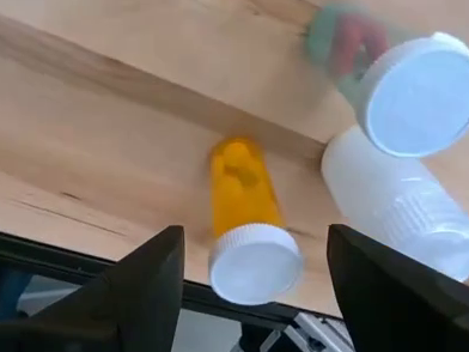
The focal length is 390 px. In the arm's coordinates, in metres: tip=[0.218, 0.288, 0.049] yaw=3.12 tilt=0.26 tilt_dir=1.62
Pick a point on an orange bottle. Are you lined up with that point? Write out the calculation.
Orange bottle: pixel (243, 196)
Spot straight below the gripper: (261, 238)
Offset right in the image ≈ -0.004 m
Offset up in the image ≈ -0.002 m
Image right, in the arm's axes = (cos(yaw), sin(yaw)) = (cos(3.12), sin(3.12)) = (-1.000, 0.022)
Image up, in the arm's axes = (-sin(yaw), cos(yaw)) = (-0.022, -1.000)
Move = offset right × image right + offset up × image up = -0.004 × (-1.000, 0.022) + (-0.002) × (-0.022, -1.000) = (0.004, 0.002) m
Goal = tip + move = (0.218, 0.288) + (0.004, 0.002) = (0.222, 0.290) m
Length of the move = √(0.004² + 0.002²) = 0.004 m
Lined up (within 0.02 m)? 0.004 < 0.02, so yes
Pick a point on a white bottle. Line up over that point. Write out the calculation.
White bottle: pixel (402, 210)
Spot straight below the gripper: (261, 238)
Offset right in the image ≈ 0.044 m
Offset up in the image ≈ 0.001 m
Image right, in the arm's axes = (cos(yaw), sin(yaw)) = (cos(3.12), sin(3.12)) = (-1.000, 0.022)
Image up, in the arm's axes = (-sin(yaw), cos(yaw)) = (-0.022, -1.000)
Move = offset right × image right + offset up × image up = 0.044 × (-1.000, 0.022) + 0.001 × (-0.022, -1.000) = (-0.044, 0.000) m
Goal = tip + move = (0.218, 0.288) + (-0.044, 0.000) = (0.174, 0.288) m
Length of the move = √((-0.044)² + 0.000²) = 0.044 m
Lined up already (within 0.02 m)? 0.044 ≥ 0.02, so no
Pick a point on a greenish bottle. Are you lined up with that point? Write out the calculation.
Greenish bottle: pixel (396, 78)
Spot straight below the gripper: (261, 238)
Offset right in the image ≈ 0.026 m
Offset up in the image ≈ 0.048 m
Image right, in the arm's axes = (cos(yaw), sin(yaw)) = (cos(3.12), sin(3.12)) = (-1.000, 0.022)
Image up, in the arm's axes = (-sin(yaw), cos(yaw)) = (-0.022, -1.000)
Move = offset right × image right + offset up × image up = 0.026 × (-1.000, 0.022) + 0.048 × (-0.022, -1.000) = (-0.027, -0.047) m
Goal = tip + move = (0.218, 0.288) + (-0.027, -0.047) = (0.191, 0.241) m
Length of the move = √((-0.027)² + (-0.047)²) = 0.054 m
Lined up (within 0.02 m)? 0.054 ≥ 0.02, so no
